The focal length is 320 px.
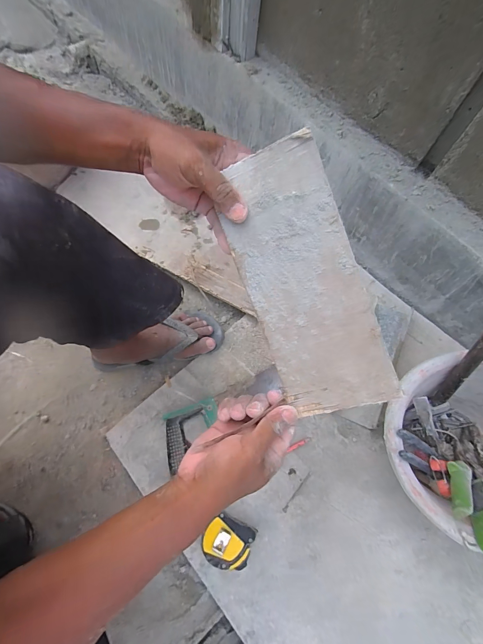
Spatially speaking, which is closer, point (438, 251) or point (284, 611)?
point (284, 611)

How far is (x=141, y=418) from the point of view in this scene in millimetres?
591

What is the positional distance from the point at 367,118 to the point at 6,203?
0.574 meters

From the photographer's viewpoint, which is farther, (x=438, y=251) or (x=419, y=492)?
(x=438, y=251)

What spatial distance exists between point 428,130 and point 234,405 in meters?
0.513

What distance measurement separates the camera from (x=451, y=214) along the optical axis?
523 millimetres

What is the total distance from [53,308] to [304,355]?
0.258 m

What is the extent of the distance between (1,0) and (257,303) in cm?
156.6

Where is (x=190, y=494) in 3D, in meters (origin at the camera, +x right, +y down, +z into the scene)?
(-0.044, 0.148, 0.278)

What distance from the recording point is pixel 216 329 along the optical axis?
2.153 feet

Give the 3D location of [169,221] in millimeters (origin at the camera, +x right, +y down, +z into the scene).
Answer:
(-167, -231, 744)

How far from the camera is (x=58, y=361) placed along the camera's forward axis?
636mm

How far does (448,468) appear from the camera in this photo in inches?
17.41

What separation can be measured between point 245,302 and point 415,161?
0.381 metres

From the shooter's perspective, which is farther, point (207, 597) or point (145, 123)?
point (207, 597)

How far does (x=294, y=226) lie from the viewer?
10.85 inches

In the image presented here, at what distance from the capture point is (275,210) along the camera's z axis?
27.9cm

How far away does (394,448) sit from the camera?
43.3cm

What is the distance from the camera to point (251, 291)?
0.298 m

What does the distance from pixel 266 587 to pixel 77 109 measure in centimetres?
64.7

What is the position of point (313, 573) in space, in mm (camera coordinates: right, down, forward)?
(110, 384, 494)

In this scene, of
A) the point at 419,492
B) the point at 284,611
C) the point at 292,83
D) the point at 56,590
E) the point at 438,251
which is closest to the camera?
the point at 56,590

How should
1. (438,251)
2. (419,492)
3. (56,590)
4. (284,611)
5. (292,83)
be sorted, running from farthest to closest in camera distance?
1. (292,83)
2. (438,251)
3. (284,611)
4. (419,492)
5. (56,590)
